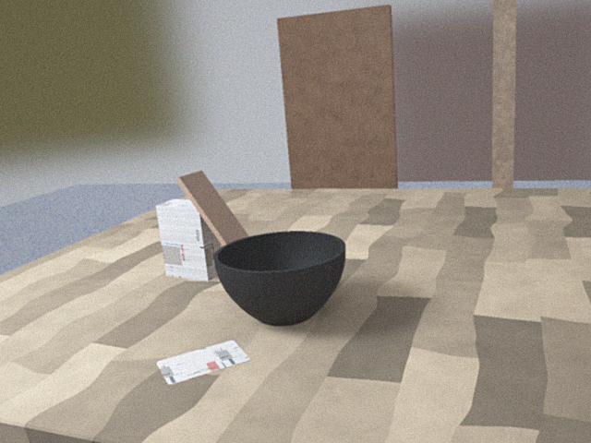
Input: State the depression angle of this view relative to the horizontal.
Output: About 15°
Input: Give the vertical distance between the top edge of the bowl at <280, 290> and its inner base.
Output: About 8.0 cm
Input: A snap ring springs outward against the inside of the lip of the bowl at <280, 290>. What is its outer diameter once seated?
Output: About 14.6 cm
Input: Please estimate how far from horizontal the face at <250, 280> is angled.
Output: About 85°
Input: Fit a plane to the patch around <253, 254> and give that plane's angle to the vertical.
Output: About 14°
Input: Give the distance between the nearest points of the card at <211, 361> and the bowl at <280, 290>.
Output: About 3.6 cm
